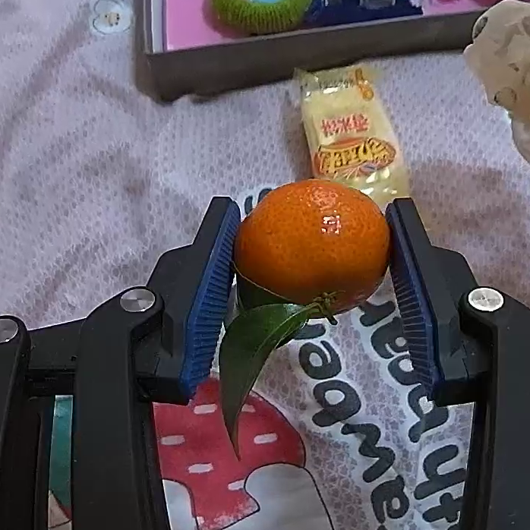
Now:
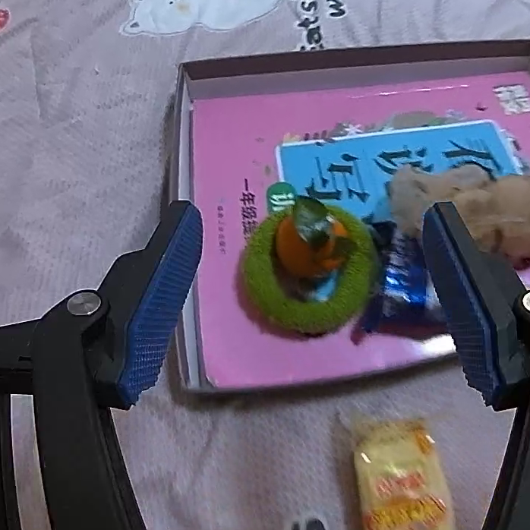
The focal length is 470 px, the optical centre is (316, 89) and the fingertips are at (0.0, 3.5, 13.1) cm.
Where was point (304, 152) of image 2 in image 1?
out of view
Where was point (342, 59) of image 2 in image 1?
out of view
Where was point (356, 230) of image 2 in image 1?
out of view
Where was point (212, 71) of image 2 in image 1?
out of view
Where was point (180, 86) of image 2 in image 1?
out of view
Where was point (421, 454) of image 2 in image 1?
[364, 100]
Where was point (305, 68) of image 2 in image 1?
out of view
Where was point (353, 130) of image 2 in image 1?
out of view
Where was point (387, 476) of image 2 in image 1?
[331, 116]
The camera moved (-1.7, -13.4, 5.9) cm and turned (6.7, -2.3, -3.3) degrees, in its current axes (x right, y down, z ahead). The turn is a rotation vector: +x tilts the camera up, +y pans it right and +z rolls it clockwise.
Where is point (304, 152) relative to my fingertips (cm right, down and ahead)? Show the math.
Same point in image 1: out of view, so can't triangulate
Depth by eye ≈ 32.0 cm
Right of the camera = (x - centre x) * depth / focal length = (304 - 316) * 32.0 / 470 = -0.8 cm
Down from the camera = (y - centre y) * depth / focal length = (152 - 89) * 32.0 / 470 = 4.3 cm
From the fingertips = (right, down, depth) - fingertips = (-0.8, 4.3, 32.0) - (0.0, 3.5, 13.1) = (-0.8, 0.8, 18.9) cm
Between the fingers? no
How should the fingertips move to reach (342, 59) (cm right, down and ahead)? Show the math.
Same point in image 1: out of view, so can't triangulate
Depth by eye ≈ 35.9 cm
Right of the camera = (x - centre x) * depth / focal length = (342 - 316) * 35.9 / 470 = 2.0 cm
Down from the camera = (y - centre y) * depth / focal length = (59 - 89) * 35.9 / 470 = -2.3 cm
From the fingertips = (right, down, depth) - fingertips = (2.0, -2.3, 35.9) - (0.0, 3.5, 13.1) = (2.0, -5.8, 22.8) cm
Between the fingers? no
